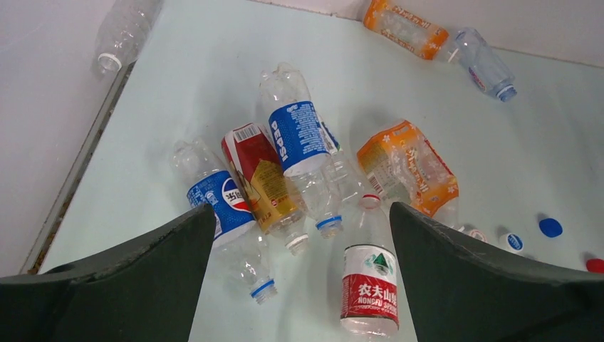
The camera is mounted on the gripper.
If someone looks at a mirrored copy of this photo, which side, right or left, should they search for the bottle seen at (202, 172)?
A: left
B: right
B: right
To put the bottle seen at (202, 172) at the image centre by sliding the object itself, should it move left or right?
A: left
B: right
B: right
